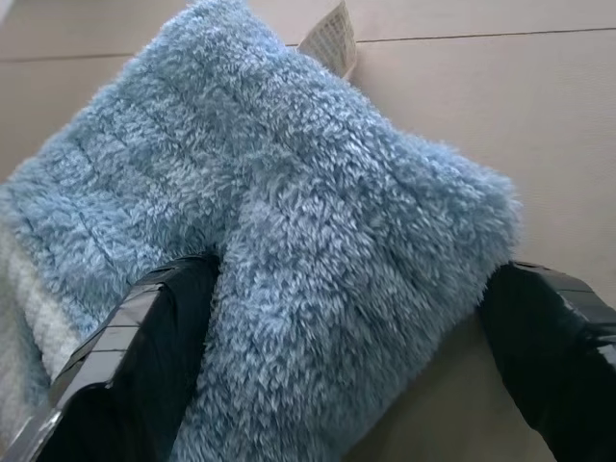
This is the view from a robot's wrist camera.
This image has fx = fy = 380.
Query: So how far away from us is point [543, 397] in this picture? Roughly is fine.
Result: 68 millimeters
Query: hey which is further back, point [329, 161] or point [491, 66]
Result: Point [491, 66]
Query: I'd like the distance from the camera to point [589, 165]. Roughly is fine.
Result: 98 millimeters
